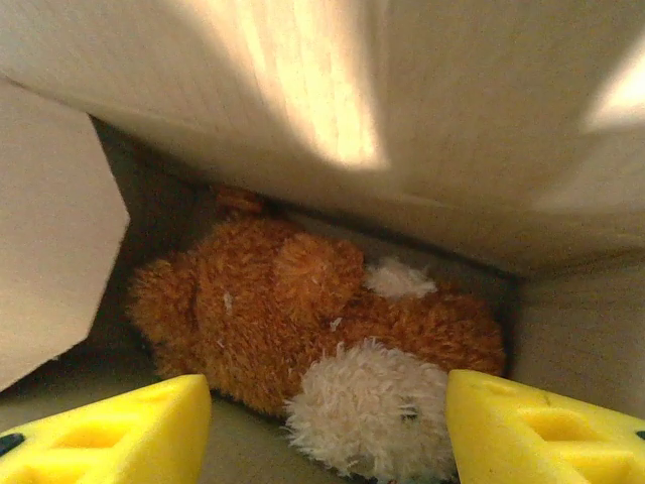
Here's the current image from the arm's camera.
Estimate how far the brown plush toy near <302, 313> sits to the left or right of the gripper tips. (Unit: cm) -> Left: 1.0cm.
What's the range from the camera to the brown plush toy near <302, 313> (cm)? -> 16.8cm.
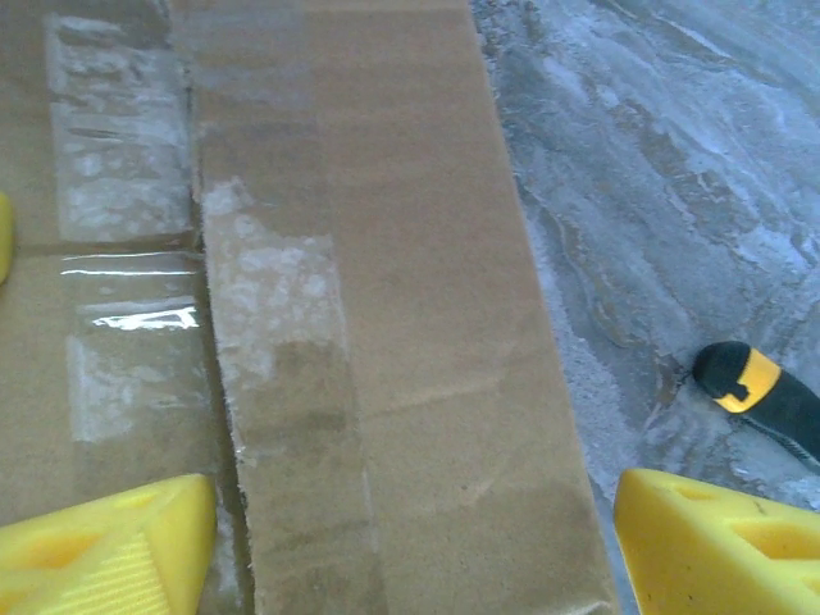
Estimate how far the yellow-and-black handle near <756, 391> sits to the left or right of the gripper tips. (Unit: cm) -> Right: 19.3cm.
What's the range from the camera to the yellow-and-black handle near <756, 391> (cm)? -> 27.8cm.
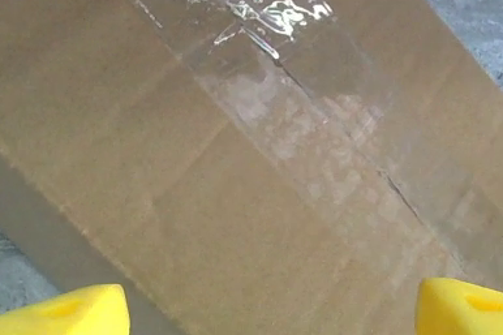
Estimate how far the box near <228, 64> sits to the left or right of the gripper tips. (Unit: cm) -> Left: 1.1cm.
What's the range from the camera to the box near <228, 64> (cm)? -> 13.3cm.
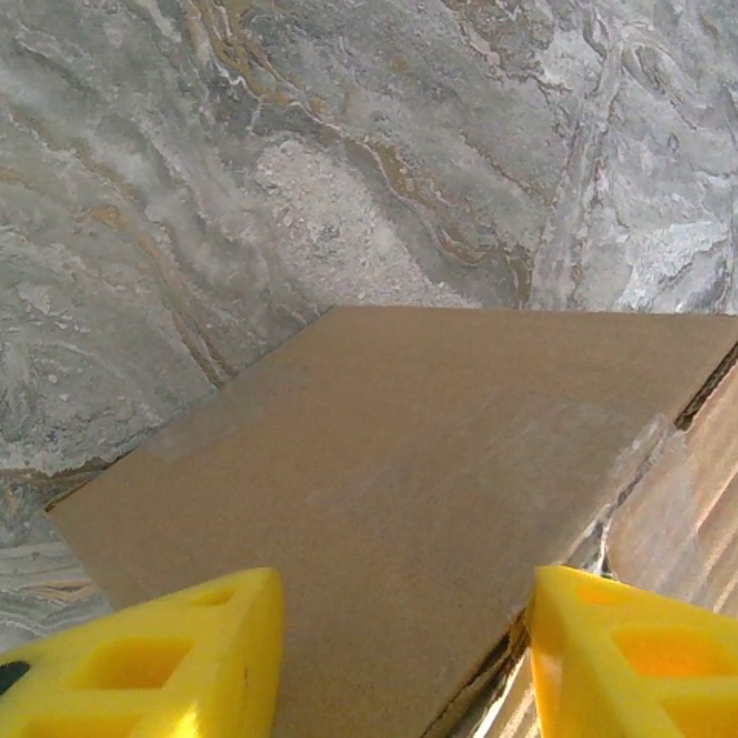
What's the range from the camera to the cardboard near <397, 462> (cm)? -> 13.6cm.
